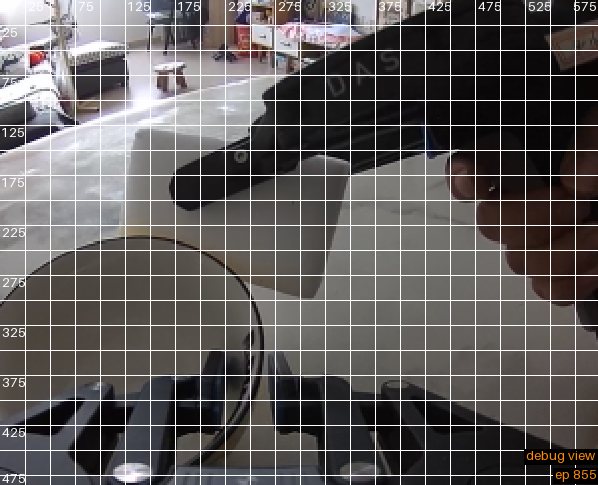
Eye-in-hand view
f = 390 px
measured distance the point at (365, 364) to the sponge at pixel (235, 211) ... 0.108 m
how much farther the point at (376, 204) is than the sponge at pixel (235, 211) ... 0.161 m
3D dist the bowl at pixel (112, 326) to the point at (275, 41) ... 3.385 m
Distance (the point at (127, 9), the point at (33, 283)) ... 4.818 m
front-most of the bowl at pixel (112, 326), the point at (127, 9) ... the bowl at pixel (112, 326)
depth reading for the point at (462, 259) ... 0.269 m
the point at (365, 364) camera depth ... 0.198 m
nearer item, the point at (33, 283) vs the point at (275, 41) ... the point at (33, 283)
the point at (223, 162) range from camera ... 0.139 m
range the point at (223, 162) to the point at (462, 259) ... 0.202 m
